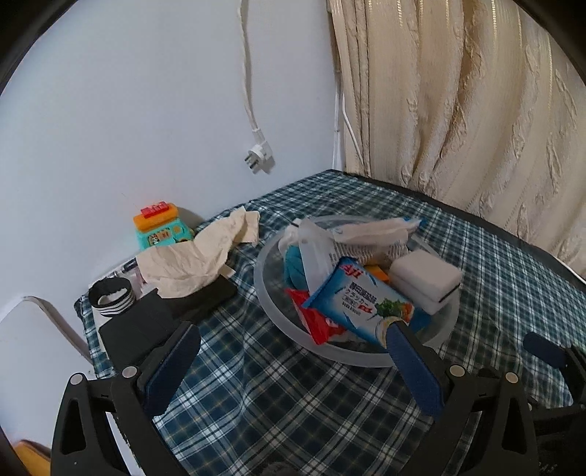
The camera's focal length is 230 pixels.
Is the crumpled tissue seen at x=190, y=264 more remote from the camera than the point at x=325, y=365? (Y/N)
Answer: Y
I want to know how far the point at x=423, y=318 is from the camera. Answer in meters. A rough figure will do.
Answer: 0.17 meters
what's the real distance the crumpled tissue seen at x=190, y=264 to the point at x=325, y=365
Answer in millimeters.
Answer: 193 millimeters
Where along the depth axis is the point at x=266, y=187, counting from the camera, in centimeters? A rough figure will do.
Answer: 46 centimeters
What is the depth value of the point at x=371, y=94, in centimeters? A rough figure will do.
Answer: 39 centimeters
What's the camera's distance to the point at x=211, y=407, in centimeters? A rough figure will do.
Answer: 14 centimeters
